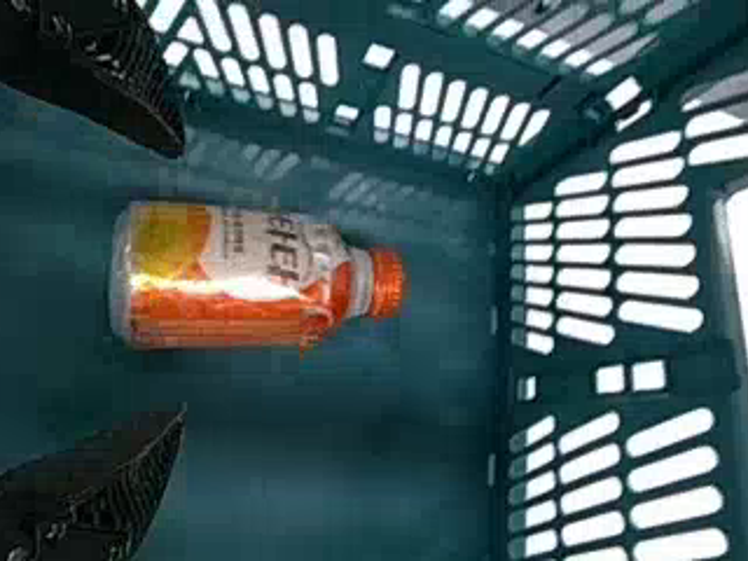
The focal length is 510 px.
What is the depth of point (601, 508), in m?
0.231
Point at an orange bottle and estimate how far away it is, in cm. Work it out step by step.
Position in the image: (237, 276)
Edge pixels: (113, 275), (403, 275)
Apparent span = 403 - 113 = 290 px
True span ≈ 14.0 cm
Depth = focal length · true span / apparent span = 510 · 14.0 / 290 = 24.6 cm
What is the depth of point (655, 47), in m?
0.219
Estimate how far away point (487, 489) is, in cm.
30.7
